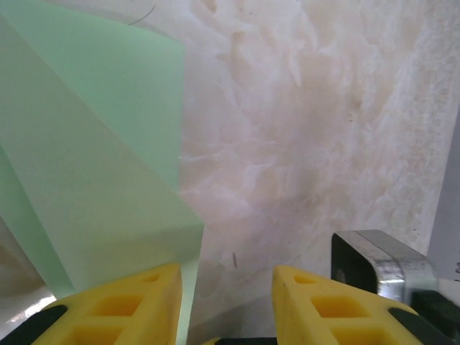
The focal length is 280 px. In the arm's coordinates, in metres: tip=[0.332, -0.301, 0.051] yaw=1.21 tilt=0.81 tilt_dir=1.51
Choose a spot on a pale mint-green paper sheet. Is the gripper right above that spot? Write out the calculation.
Pale mint-green paper sheet: pixel (111, 217)
Going straight down, the gripper lands at: (201, 262)
Gap right in the image ~ -0.028 m
Gap up in the image ~ 0.024 m
Image right, in the arm's axes = (cos(yaw), sin(yaw)) = (cos(1.21), sin(1.21)) = (0.353, 0.936)
Image up, in the arm's axes = (-sin(yaw), cos(yaw)) = (-0.936, 0.353)
Move = gap right * image right + gap up * image up = -0.028 * (0.353, 0.936) + 0.024 * (-0.936, 0.353) = (-0.032, -0.018) m
New position = tip + move = (0.332, -0.301) + (-0.032, -0.018) = (0.300, -0.319) m
Distance to move = sqrt((-0.032)**2 + (-0.018)**2) = 0.037 m
Lined up (within 0.02 m)? 0.037 >= 0.02, so no
